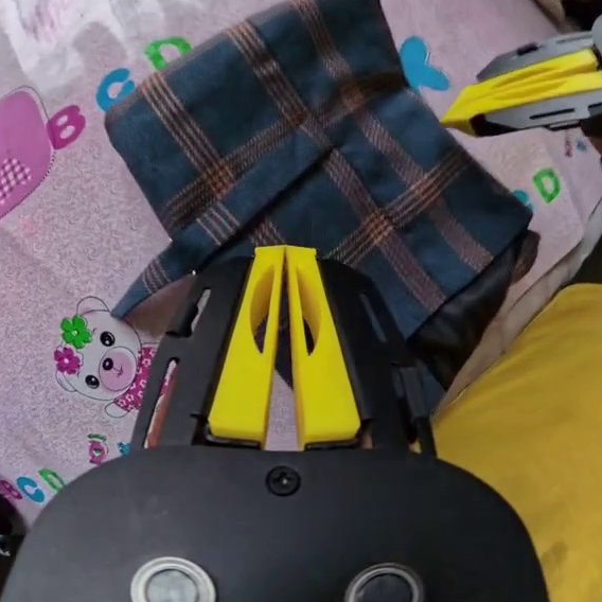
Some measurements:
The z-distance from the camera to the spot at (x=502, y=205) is 27.8 cm.
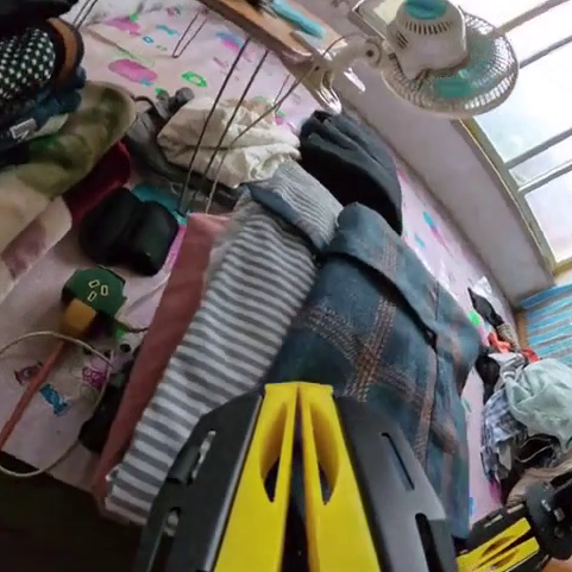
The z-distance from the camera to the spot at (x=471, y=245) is 235.1 cm.
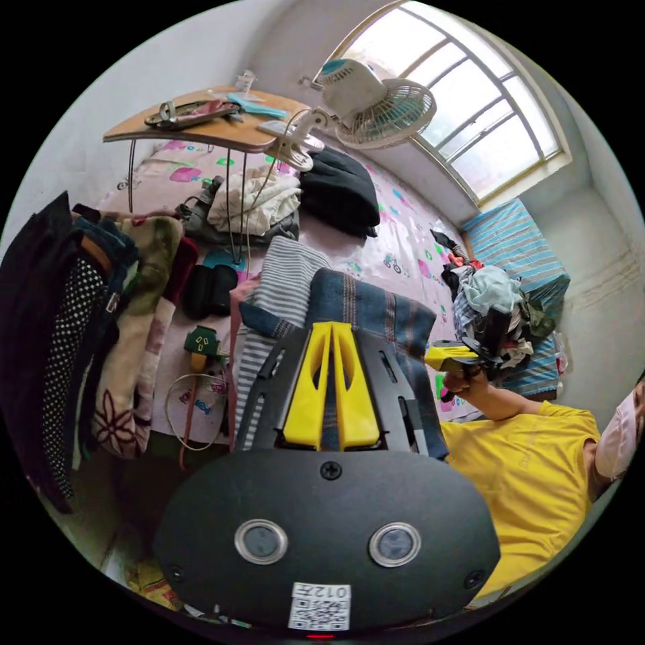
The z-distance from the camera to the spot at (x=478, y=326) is 112.8 cm.
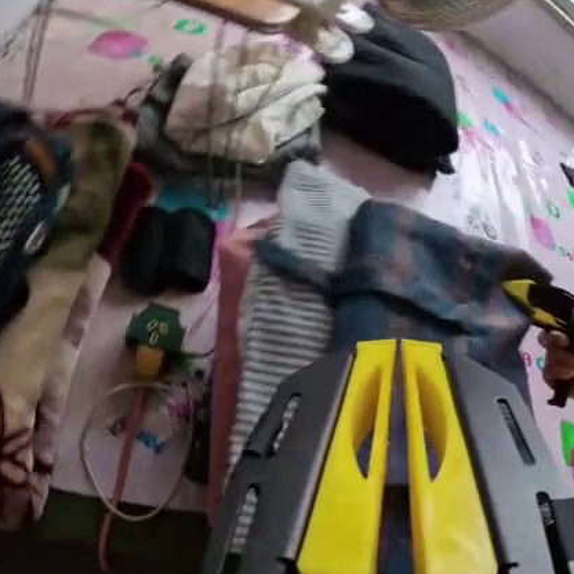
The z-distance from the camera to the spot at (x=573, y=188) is 148.0 cm.
